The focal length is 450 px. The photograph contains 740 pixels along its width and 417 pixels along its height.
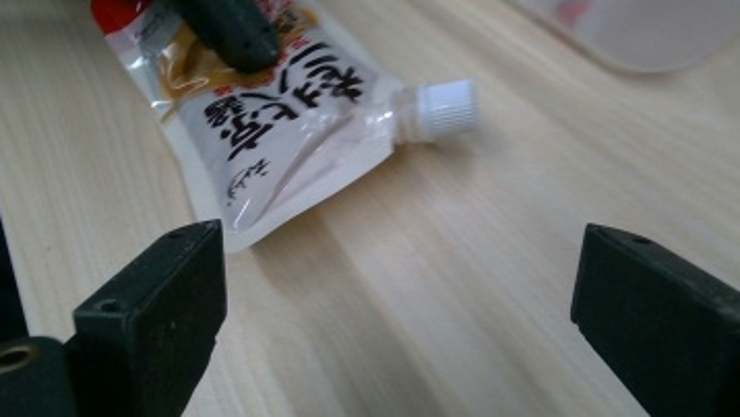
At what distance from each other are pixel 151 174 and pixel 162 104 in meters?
0.032

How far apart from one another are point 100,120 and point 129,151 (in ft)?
0.092

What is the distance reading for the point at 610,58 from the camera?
16.6cm

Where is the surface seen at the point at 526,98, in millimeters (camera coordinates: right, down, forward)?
(59, -42, 172)

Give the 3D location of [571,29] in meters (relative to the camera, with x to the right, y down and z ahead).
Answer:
(0.077, -0.068, 0.173)

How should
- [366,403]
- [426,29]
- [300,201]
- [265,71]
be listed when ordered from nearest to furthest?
[366,403]
[300,201]
[265,71]
[426,29]

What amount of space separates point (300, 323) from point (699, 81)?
6.46 inches

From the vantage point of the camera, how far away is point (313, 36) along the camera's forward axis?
184 millimetres

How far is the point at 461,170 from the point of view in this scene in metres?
0.161

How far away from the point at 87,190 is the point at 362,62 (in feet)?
0.409

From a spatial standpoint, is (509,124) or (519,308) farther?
(509,124)

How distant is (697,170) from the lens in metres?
0.148

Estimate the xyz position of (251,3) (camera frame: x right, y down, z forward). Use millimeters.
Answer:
(-46, -80, 172)

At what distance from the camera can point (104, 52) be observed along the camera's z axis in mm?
224

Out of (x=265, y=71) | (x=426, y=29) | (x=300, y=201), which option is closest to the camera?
(x=300, y=201)

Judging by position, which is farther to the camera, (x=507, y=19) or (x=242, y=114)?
(x=507, y=19)

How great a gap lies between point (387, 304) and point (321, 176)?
48 mm

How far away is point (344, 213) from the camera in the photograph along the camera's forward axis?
0.159 meters

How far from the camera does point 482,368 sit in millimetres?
128

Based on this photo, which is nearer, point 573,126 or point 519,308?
point 519,308

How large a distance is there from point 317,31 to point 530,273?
0.417ft

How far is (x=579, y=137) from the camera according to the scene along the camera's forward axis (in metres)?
0.160

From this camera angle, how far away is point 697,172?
0.148 meters
